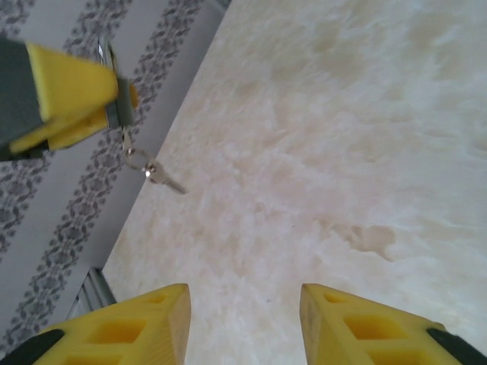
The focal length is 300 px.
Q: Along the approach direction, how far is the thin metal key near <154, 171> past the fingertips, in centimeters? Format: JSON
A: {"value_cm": 11.6}
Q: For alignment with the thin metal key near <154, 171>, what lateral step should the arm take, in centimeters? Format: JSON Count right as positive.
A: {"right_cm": -6.0}
